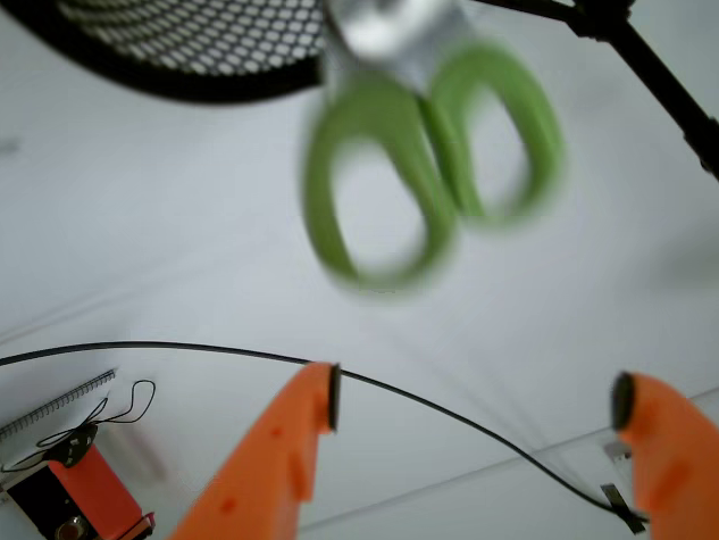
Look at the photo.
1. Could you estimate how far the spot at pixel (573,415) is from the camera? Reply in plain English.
In this image, the depth of the spot at pixel (573,415) is roughly 15.9 inches.
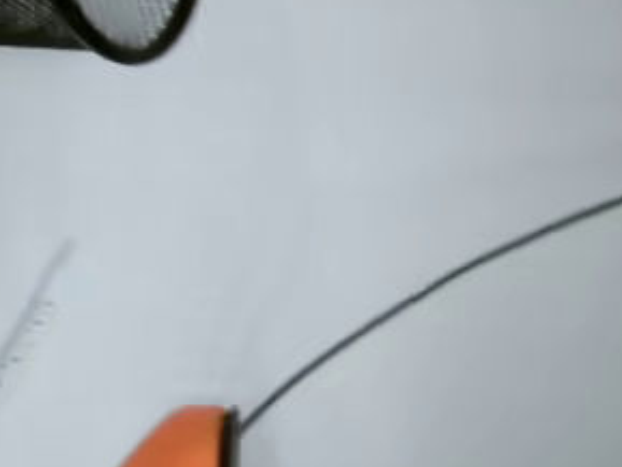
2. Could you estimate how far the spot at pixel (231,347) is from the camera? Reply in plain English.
In this image, the depth of the spot at pixel (231,347) is roughly 21.9 inches.
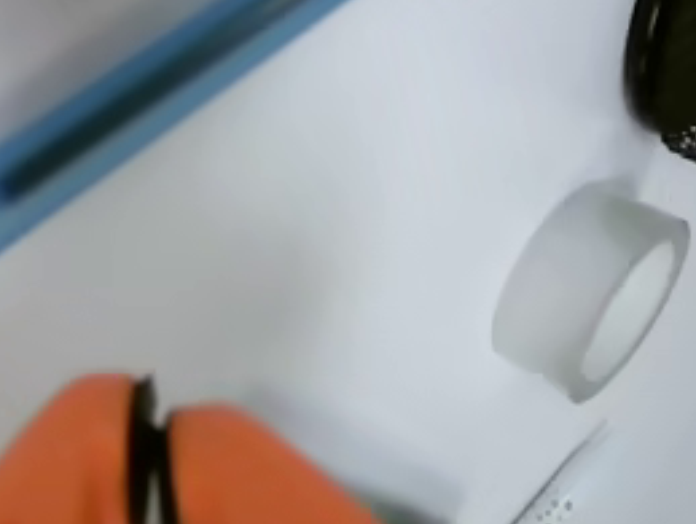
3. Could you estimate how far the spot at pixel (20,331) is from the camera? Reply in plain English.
In this image, the depth of the spot at pixel (20,331) is roughly 3.8 inches.
